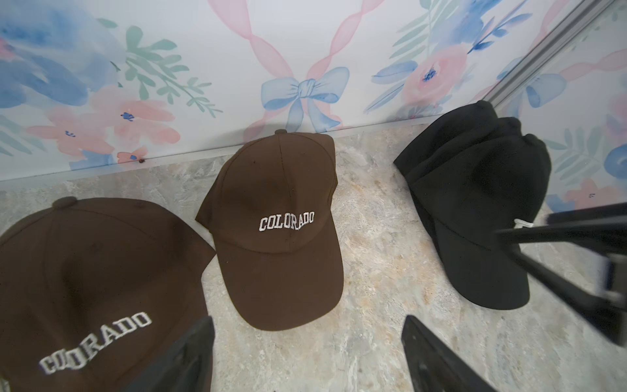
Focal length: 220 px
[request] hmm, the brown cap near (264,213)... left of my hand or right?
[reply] Hmm, left.
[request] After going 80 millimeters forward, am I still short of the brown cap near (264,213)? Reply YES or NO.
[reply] YES.
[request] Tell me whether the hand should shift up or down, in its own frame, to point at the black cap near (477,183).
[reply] In the tool frame, pointing straight at the black cap near (477,183) requires the gripper to move down.
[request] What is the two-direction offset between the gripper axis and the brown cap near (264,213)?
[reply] Move the gripper 53 millimeters to the left and 45 millimeters down.
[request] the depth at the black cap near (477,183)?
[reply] Roughly 332 millimeters.
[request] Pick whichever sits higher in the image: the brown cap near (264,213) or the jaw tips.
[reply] The brown cap near (264,213) is higher in the image.
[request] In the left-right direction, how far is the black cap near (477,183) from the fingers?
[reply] My estimate is 256 millimeters to the right.
